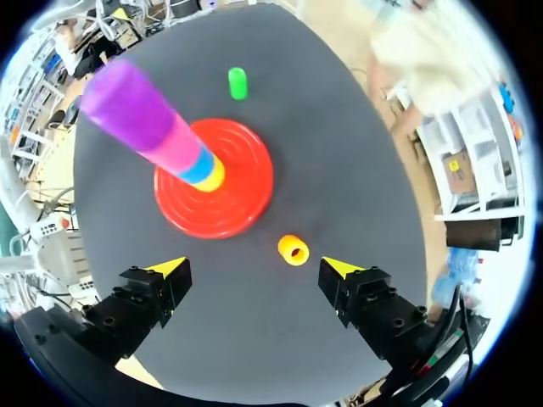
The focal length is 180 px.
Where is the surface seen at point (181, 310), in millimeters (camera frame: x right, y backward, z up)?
(-128, -228, -182)

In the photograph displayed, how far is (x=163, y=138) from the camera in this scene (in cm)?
9.2

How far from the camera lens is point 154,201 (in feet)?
0.81

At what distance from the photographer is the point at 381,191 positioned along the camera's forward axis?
0.795 feet

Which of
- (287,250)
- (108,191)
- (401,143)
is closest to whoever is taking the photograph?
(287,250)

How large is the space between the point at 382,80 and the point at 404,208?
152.8cm

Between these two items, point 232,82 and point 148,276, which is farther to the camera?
point 232,82

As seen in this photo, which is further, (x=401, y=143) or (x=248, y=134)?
(x=401, y=143)

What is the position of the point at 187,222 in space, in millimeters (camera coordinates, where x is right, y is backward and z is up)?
(-95, -218, -32)

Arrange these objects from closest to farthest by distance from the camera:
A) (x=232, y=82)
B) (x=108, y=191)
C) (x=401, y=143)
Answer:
(x=232, y=82) < (x=108, y=191) < (x=401, y=143)

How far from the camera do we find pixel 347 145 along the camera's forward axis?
0.821 ft

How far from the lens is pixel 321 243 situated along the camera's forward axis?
237mm

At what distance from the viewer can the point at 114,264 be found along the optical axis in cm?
23.6

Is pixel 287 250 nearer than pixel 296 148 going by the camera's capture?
Yes

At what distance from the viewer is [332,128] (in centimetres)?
25.3

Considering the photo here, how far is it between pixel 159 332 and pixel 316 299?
29.0 centimetres

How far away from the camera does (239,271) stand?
0.23 m

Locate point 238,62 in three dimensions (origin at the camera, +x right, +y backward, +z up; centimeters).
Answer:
(-4.3, -27.0, 26.1)

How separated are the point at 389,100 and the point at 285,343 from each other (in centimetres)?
164.6

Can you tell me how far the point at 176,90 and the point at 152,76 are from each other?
4.13 inches

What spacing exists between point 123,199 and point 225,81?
0.902 feet

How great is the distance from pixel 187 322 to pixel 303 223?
0.25 m

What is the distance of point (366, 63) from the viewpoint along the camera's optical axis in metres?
1.04
